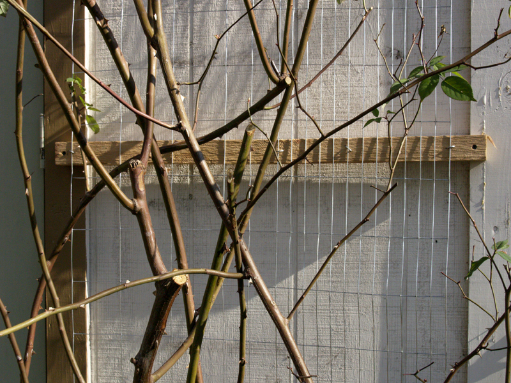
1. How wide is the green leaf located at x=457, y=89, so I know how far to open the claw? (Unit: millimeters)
approximately 32 mm
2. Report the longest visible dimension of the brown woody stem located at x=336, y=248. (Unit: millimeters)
approximately 271 mm
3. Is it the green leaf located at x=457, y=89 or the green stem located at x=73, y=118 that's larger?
the green stem
